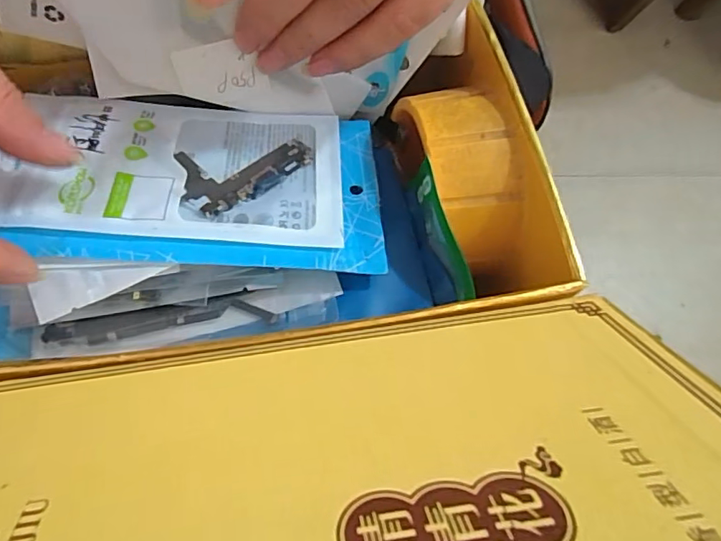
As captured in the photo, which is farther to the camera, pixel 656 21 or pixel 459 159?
pixel 656 21

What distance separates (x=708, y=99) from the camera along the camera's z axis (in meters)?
1.048

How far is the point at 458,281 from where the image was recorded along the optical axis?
20.8 centimetres

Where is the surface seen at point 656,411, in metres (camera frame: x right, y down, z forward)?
(0.068, 0.032, 0.133)

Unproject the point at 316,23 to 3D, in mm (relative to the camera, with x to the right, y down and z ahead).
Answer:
(-17, -95, 189)

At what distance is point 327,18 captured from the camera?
0.187 metres

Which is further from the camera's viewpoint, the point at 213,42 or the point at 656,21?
the point at 656,21

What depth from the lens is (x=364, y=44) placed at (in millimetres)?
195

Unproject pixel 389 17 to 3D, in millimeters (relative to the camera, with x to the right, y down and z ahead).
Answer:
(10, -93, 184)

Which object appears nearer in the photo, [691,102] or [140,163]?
[140,163]

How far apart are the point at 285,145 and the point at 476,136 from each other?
8.5 cm

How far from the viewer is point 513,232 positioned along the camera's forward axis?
0.216 m

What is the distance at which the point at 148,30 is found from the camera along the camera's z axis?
0.200 m

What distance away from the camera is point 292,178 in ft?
0.736

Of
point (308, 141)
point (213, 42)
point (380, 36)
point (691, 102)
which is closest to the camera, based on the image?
point (380, 36)

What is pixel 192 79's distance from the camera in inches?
8.68

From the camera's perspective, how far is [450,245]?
0.671ft

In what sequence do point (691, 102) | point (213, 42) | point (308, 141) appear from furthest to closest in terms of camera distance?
point (691, 102), point (308, 141), point (213, 42)

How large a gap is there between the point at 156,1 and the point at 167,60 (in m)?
0.027

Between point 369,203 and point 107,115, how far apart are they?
0.128 meters

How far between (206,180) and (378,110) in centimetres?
9.6

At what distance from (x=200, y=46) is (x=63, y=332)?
0.130 m

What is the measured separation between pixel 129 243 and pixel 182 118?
0.246ft
